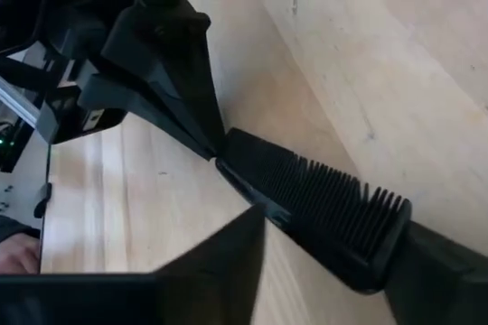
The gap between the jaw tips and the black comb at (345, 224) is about 1.5 centimetres.
